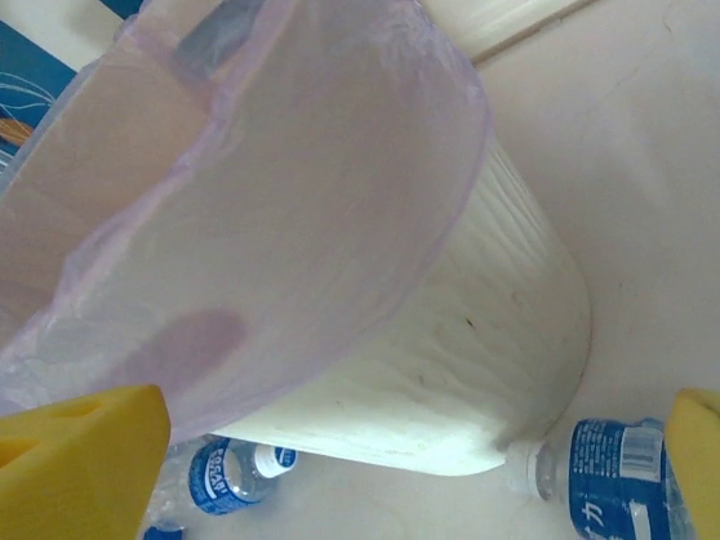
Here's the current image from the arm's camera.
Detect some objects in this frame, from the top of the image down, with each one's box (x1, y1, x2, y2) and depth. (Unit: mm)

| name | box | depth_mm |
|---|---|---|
| white trash can | [217, 144, 591, 476] | 254 |
| clear plastic bottle | [507, 419, 695, 540] | 245 |
| clear plastic bottle | [143, 438, 297, 531] | 426 |

